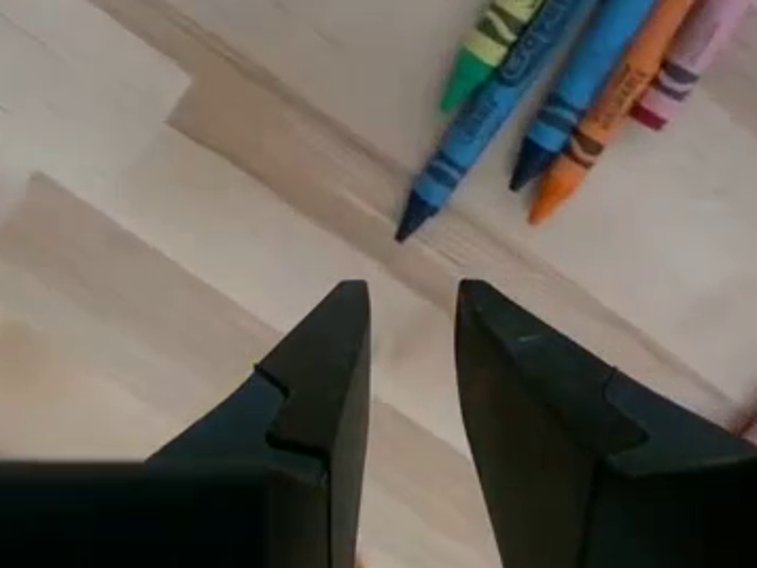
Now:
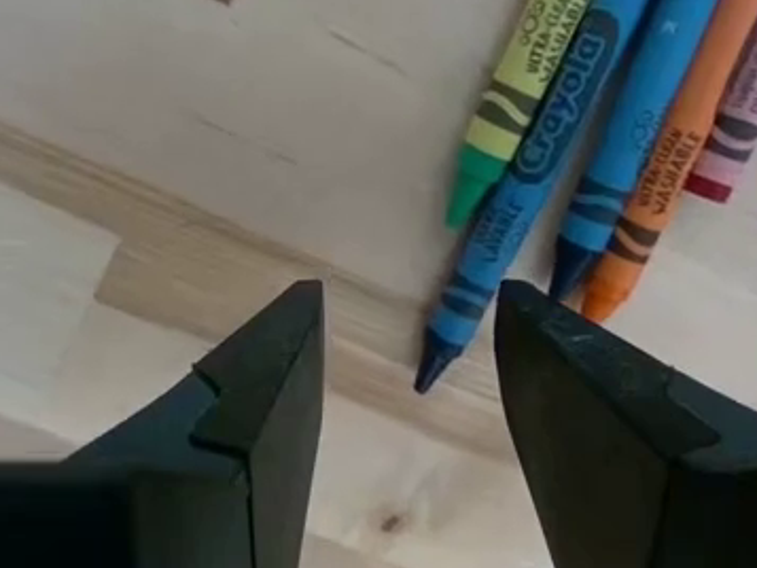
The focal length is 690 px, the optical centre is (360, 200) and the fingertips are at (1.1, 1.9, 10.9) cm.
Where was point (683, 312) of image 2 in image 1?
[614, 219]
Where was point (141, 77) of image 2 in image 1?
out of view
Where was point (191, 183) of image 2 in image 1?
[254, 45]
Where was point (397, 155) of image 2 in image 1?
[411, 49]
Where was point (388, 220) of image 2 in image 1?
[395, 98]
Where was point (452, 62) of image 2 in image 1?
out of view
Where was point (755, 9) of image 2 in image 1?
out of view
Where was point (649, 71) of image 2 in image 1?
[614, 15]
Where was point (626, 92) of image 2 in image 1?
[593, 28]
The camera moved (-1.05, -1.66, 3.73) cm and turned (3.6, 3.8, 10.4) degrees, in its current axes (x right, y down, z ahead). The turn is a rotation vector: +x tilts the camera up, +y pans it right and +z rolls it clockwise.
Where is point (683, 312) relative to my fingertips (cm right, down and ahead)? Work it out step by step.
Match in image 1: (614, 219)
Lens distortion: small
With the camera's turn undone = (614, 219) rotated by (-3.6, -3.8, -10.4) degrees = (567, 220)
Parallax in x = 567 − 683 = -116 px
Pixels from centre = 567 − 360 = 207 px
Depth = (focal length × move right − pixels from centre × move ahead) ÷ parallax = (690 × (-1.05) − 207 × 3.73) ÷ (-116) = (-724.5 − 772.11) ÷ (-116) = -1496.61 ÷ (-116) = 12.9 cm
Right of the camera = (x − centre x) × depth ÷ focal length = (683 − 360) × 12.9 ÷ 690 = 6.0 cm
Down from the camera = (y − centre y) × depth ÷ focal length = (312 − 200) × 12.9 ÷ 690 = 2.1 cm
From the fingertips = (right, down, depth) − fingertips = (6.0, 2.1, 12.9) − (1.1, 1.9, 10.9) = (4.9, 0.2, 2.0) cm
Between the fingers? no
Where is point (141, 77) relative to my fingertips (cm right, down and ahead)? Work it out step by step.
Match in image 1: out of view, so can't triangulate
Depth ≈ 11.1 cm
Right of the camera = (x − centre x) × depth ÷ focal length = (141 − 360) × 11.1 ÷ 690 = -3.5 cm
Down from the camera = (y − centre y) × depth ÷ focal length = (77 − 200) × 11.1 ÷ 690 = -2.0 cm
From the fingertips = (right, down, depth) − fingertips = (-3.5, -2.0, 11.1) − (1.1, 1.9, 10.9) = (-4.6, -3.9, 0.2) cm
Between the fingers? no
